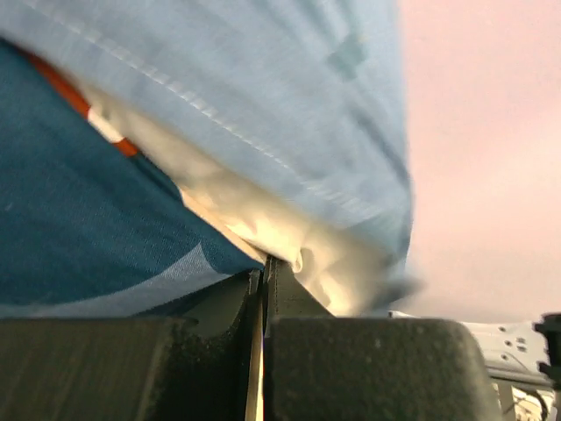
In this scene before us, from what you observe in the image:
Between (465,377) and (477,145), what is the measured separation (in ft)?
2.46

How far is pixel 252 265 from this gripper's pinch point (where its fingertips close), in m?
0.03

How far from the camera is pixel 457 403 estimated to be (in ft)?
0.09

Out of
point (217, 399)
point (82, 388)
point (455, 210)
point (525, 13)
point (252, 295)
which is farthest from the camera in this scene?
point (455, 210)

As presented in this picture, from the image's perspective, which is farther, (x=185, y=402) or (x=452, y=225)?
(x=452, y=225)

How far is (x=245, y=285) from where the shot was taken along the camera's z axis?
0.10 metres

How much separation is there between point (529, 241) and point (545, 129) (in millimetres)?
209

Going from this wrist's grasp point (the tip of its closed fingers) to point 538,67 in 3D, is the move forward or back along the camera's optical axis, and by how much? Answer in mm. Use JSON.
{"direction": "forward", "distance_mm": 435}

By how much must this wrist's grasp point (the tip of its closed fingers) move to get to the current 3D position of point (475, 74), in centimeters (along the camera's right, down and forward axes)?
(36.8, -28.2, 49.0)

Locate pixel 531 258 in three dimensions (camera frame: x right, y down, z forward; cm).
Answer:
(48.0, 8.3, 65.7)

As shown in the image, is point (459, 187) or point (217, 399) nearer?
point (217, 399)

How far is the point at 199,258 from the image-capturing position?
0.11 m

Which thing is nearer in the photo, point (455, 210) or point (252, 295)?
point (252, 295)

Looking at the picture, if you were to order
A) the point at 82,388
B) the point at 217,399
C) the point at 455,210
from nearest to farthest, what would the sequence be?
the point at 82,388 → the point at 217,399 → the point at 455,210

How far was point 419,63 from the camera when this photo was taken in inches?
26.81

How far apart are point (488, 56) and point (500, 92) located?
2.73 inches

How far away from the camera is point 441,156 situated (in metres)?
0.71

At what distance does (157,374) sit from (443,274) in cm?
83.3

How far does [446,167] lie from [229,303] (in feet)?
2.38

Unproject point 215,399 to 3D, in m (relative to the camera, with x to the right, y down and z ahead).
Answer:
(-0.011, 0.028, 0.053)

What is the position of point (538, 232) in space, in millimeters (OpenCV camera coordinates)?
(480, 33, 640)

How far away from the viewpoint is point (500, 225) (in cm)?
67.7

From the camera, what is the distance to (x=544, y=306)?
668mm

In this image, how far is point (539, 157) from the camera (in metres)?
0.61

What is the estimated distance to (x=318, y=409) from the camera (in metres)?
0.03

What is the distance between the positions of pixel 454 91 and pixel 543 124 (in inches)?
6.36
